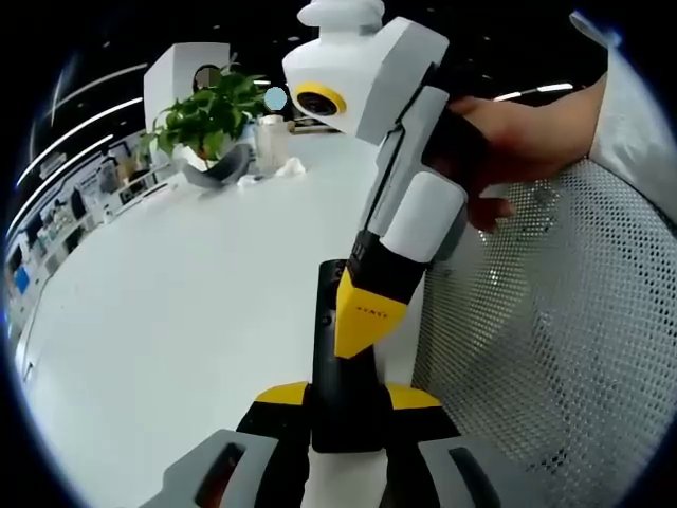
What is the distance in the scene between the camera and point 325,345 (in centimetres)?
12.3

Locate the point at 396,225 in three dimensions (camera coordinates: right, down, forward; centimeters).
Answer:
(1.5, -1.5, 7.1)

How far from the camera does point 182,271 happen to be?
209 millimetres

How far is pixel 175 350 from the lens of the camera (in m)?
0.13

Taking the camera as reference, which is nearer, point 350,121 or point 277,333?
point 350,121

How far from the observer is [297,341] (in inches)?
5.90

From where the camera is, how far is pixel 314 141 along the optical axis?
89.7 centimetres

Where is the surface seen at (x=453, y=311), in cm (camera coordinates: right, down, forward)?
(8.1, 3.0, 16.1)

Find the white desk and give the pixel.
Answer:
[180,318]

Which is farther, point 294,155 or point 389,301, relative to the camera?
point 294,155

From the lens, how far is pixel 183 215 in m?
0.34

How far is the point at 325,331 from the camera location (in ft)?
0.43

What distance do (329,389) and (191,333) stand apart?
13.0 centimetres

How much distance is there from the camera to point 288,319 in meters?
0.17

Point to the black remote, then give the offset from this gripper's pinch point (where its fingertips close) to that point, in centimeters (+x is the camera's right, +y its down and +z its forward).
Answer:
(341, 365), offset (-0.2, -0.1, -1.3)

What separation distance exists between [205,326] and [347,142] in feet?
2.95

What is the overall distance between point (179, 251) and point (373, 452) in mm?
317

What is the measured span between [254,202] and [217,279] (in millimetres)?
193

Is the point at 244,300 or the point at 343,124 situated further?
the point at 244,300
